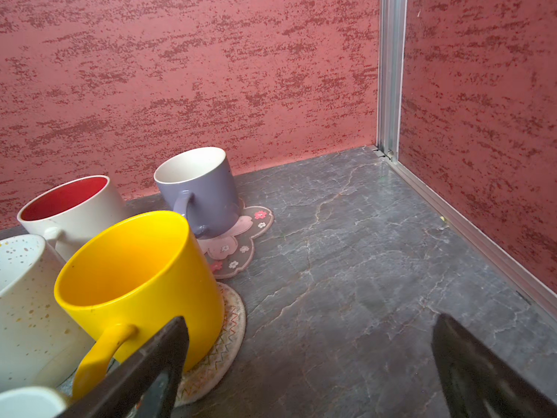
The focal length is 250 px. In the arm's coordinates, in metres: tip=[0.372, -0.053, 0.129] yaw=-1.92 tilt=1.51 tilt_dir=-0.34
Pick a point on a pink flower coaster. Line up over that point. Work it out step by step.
Pink flower coaster: pixel (241, 238)
Spot straight below the gripper: below the picture
Error right in the picture ≈ -0.097 m
Error up in the picture ≈ 0.193 m
Picture right, in the arm's axes = (cos(yaw), sin(yaw)) = (cos(-1.92), sin(-1.92)) = (-0.342, -0.940)
Picture up, in the arm's axes = (-sin(yaw), cos(yaw)) = (0.940, -0.342)
Move = error right × picture right + error up × picture up = -0.097 × (-0.342, -0.940) + 0.193 × (0.940, -0.342) = (0.215, 0.025) m
Target = tip + move = (0.372, -0.053) + (0.215, 0.025) = (0.587, -0.028) m
Length of the move = √(0.215² + 0.025²) = 0.216 m
Already lined up (within 0.02 m)? 0.216 ≥ 0.02, so no
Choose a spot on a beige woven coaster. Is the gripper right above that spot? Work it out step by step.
Beige woven coaster: pixel (224, 343)
Spot straight below the gripper: below the picture
Error right in the picture ≈ -0.085 m
Error up in the picture ≈ 0.067 m
Picture right, in the arm's axes = (cos(yaw), sin(yaw)) = (cos(-1.92), sin(-1.92)) = (-0.342, -0.940)
Picture up, in the arm's axes = (-sin(yaw), cos(yaw)) = (0.940, -0.342)
Move = error right × picture right + error up × picture up = -0.085 × (-0.342, -0.940) + 0.067 × (0.940, -0.342) = (0.092, 0.057) m
Target = tip + move = (0.372, -0.053) + (0.092, 0.057) = (0.464, 0.004) m
Length of the move = √(0.092² + 0.057²) = 0.108 m
Lined up (within 0.02 m)? 0.108 ≥ 0.02, so no
